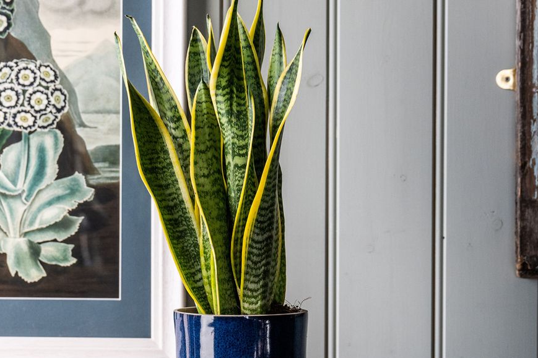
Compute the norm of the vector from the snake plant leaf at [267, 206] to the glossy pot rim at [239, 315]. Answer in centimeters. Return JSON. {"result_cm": 12.3}
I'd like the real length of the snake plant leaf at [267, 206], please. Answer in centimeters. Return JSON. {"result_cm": 31.8}
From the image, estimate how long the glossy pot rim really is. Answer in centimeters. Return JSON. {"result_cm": 15.3}
